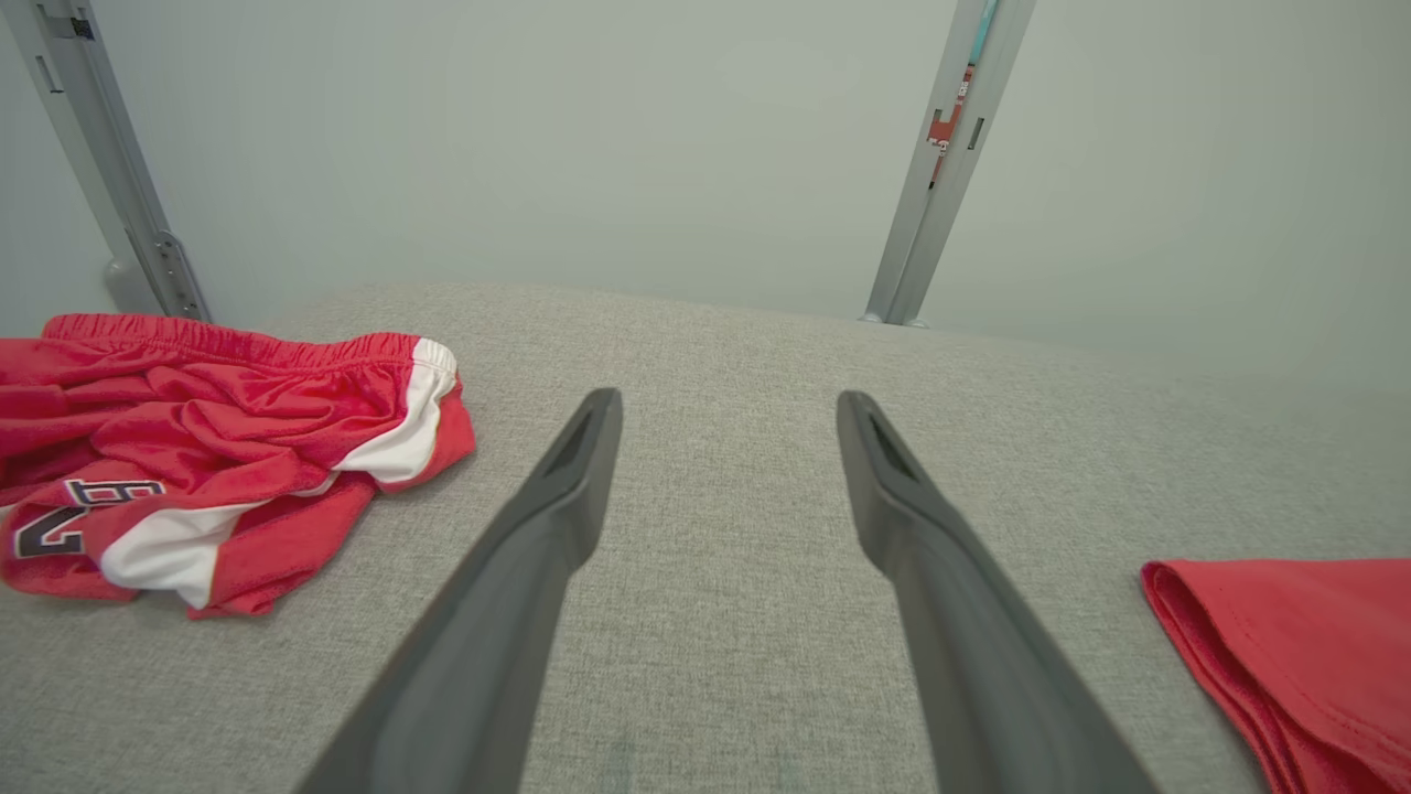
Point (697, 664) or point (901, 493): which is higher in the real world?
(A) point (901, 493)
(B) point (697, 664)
(A) point (901, 493)
